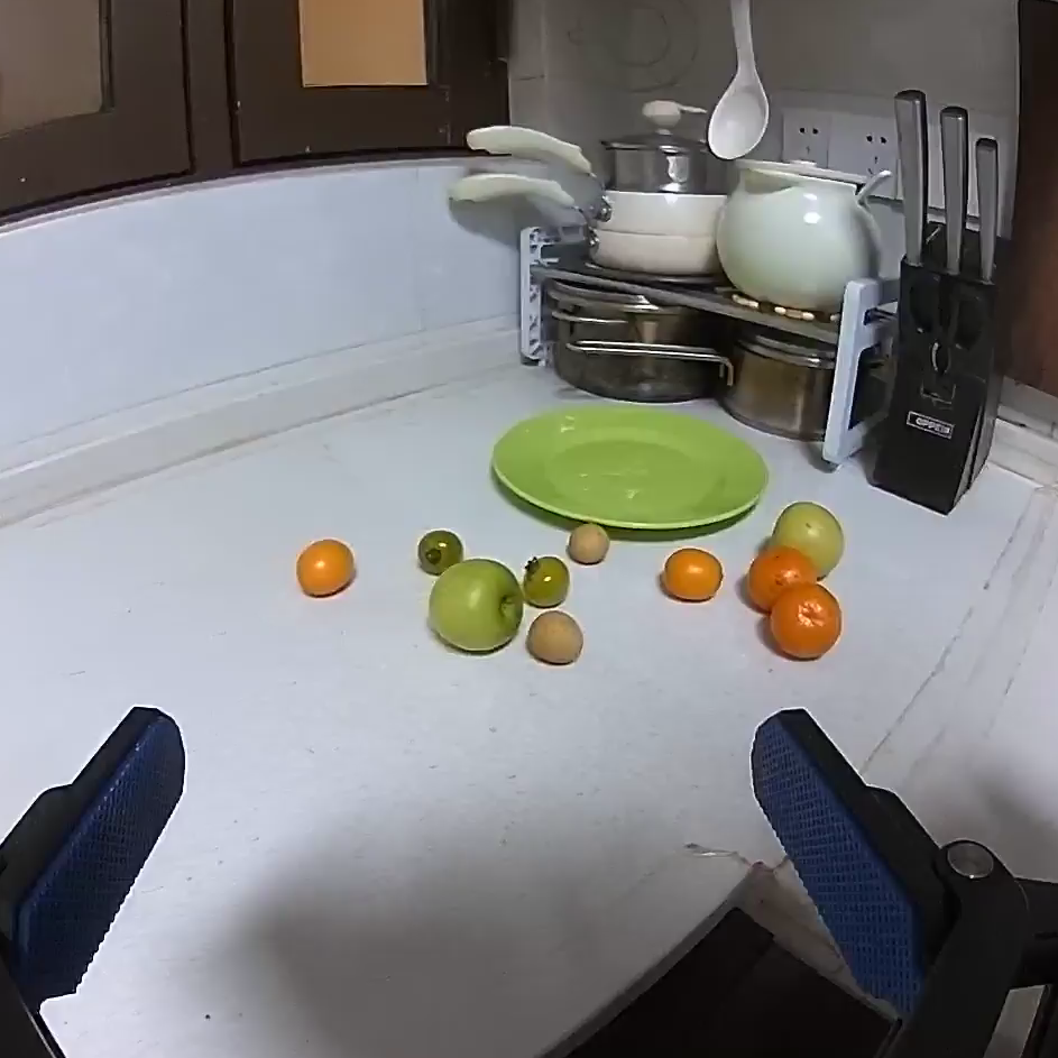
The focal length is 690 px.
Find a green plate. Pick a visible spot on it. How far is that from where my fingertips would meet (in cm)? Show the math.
Where the fingertips would meet: at (466, 696), depth ≈ 13.1 cm
Green plate: at (628, 467), depth ≈ 56.2 cm
Forward = object depth - fingertip depth = 56.2 - 13.1 = 43.1 cm
Right of the fingertips ≈ 13.4 cm
Down from the fingertips ≈ -7.6 cm
Total distance = sqrt(forward^2 + right^2 + down^2) = sqrt(43.1^2 + 13.4^2 + (-7.6)^2) = 45.8 cm
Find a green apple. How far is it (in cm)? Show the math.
Location: (478, 604)
Opposite edges: (429, 605), (523, 605)
Span in pixels = 523 - 429 = 94 px
True span ≈ 5.0 cm
Depth = focal length * true span / span in pixels = 690 * 5.0 / 94 = 36.7 cm
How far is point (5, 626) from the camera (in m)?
0.392
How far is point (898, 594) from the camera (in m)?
0.395
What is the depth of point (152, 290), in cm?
54.7
